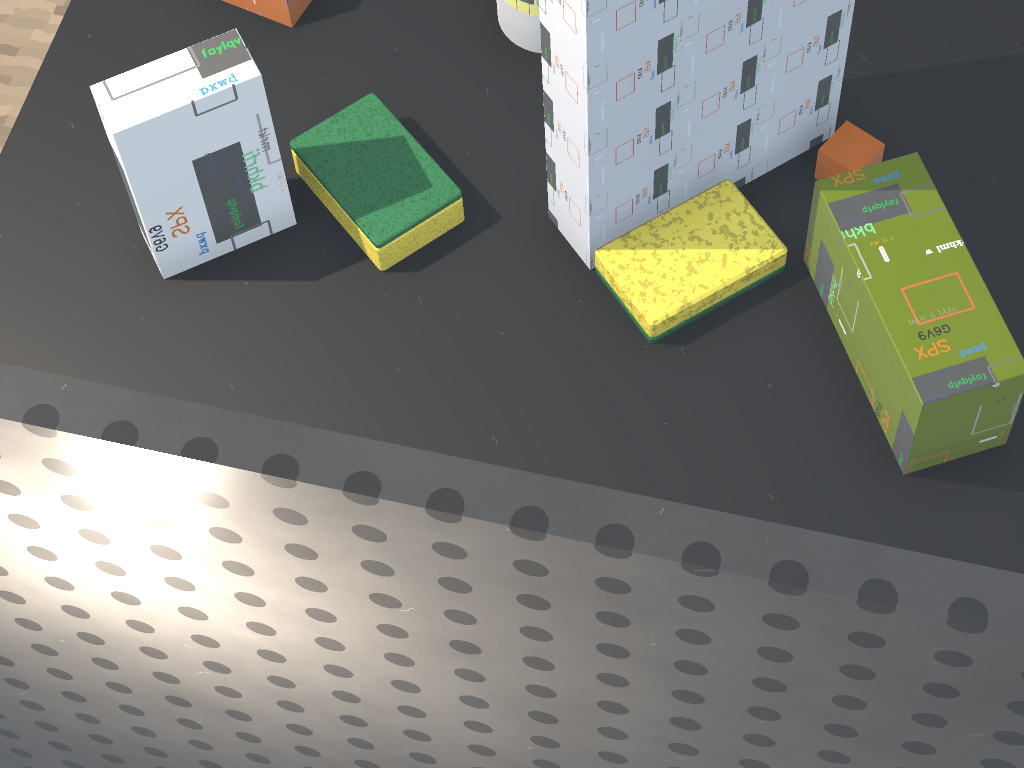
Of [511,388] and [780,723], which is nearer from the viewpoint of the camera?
[780,723]

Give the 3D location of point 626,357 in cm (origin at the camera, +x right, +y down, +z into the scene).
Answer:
(7.4, -1.7, 131.8)

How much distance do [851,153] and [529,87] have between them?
23.4 centimetres

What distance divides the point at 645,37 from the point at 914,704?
58.5 cm

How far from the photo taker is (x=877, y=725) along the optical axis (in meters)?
0.71

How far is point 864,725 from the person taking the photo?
0.71 metres

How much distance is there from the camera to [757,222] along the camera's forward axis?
1.34 metres

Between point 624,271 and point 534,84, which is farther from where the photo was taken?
point 534,84

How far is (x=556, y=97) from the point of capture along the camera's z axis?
1.24 m

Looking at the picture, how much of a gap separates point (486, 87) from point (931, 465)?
415 mm

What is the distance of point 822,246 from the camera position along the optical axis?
129.7 cm

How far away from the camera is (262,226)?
136.5 centimetres

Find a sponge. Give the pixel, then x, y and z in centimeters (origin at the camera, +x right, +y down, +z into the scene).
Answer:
(690, 260), at (11.6, -8.0, 132.4)

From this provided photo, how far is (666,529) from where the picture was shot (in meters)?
0.64

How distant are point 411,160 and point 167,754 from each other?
1.729 feet

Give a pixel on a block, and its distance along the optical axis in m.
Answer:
(847, 152), 1.353 m

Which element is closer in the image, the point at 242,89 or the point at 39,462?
the point at 39,462

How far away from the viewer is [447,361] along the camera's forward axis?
132.2cm

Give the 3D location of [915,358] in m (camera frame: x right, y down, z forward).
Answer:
(0.239, -0.015, 1.205)
